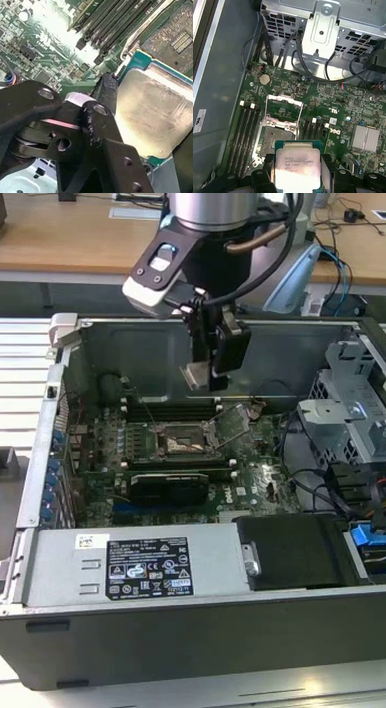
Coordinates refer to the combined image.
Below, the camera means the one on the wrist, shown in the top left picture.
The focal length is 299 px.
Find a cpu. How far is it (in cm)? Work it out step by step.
Position in the image: (159, 106)
Endpoints: (117, 89), (189, 131)
Apparent span = sqrt((189 - 117)**2 + (131 - 89)**2) = 83 px
Real span ~ 4.2 cm
Distance from the camera = focal length * real span / apparent span = 299 * 4.2 / 83 = 15.1 cm
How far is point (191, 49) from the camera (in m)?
0.28
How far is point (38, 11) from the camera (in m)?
0.26
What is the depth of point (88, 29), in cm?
26.7
